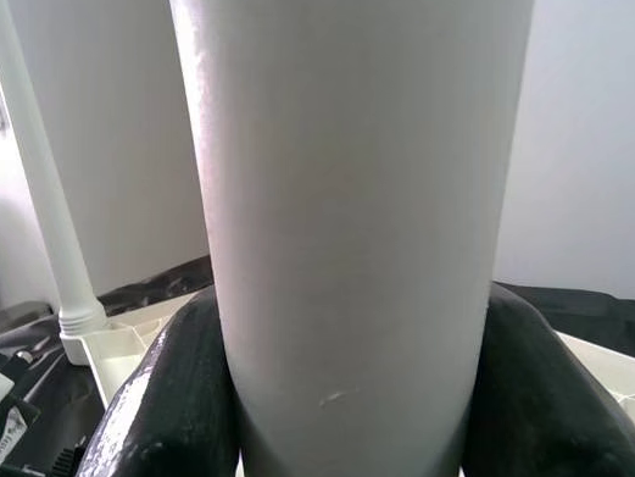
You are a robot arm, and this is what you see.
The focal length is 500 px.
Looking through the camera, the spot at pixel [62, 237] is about 55.0 cm away.
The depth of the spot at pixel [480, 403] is 6.6 cm.
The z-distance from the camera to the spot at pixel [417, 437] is 6.2 cm.
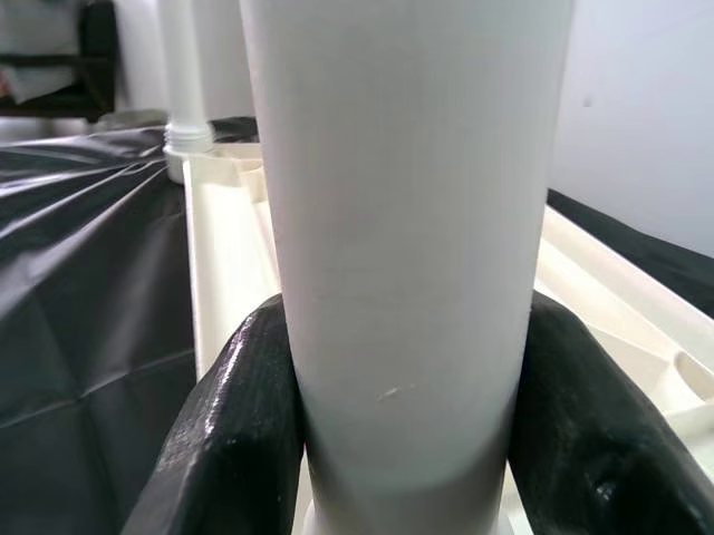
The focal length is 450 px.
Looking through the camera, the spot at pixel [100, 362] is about 26.1 cm away.
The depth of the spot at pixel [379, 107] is 5.0 cm.
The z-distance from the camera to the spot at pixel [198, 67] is 49.7 cm.
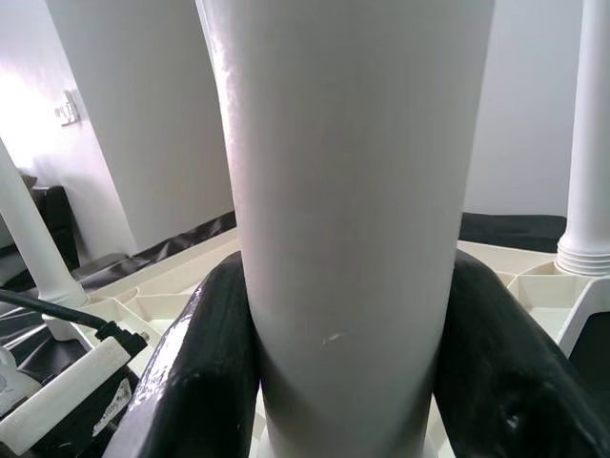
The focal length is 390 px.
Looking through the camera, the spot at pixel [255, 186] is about 5.7 cm away.
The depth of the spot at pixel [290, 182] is 5.4 cm.
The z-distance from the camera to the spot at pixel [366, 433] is 6.6 cm.
